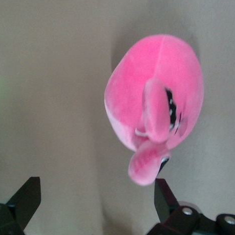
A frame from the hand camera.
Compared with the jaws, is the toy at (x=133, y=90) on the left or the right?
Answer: right
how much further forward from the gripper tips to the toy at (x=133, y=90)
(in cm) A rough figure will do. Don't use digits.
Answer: eight centimetres
